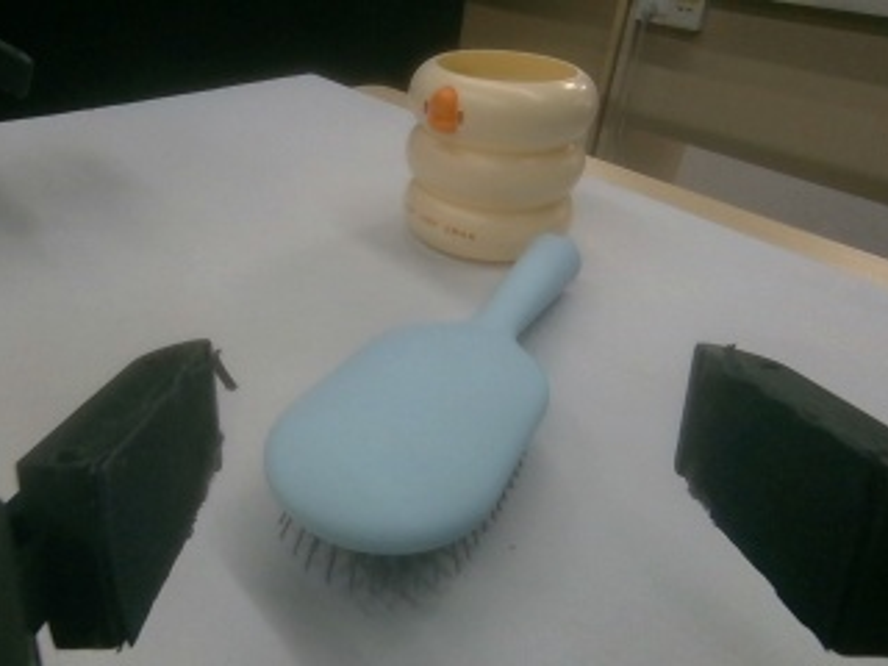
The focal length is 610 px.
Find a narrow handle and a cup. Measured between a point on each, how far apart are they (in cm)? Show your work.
Narrow handle: pixel (548, 267), depth ≈ 29.8 cm
Cup: pixel (503, 104), depth ≈ 29.6 cm
Gap across the image ≈ 8.3 cm
Depth gap = 29.8 - 29.6 = 0.2 cm
Distance = √(gap across the image² + depth gap²) = √(8.3² + 0.2²) = 8.3 cm
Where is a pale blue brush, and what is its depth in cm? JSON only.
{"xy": [400, 442], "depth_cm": 18.7}
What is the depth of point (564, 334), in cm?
29.8
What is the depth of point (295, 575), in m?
0.187
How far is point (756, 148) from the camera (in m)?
1.522
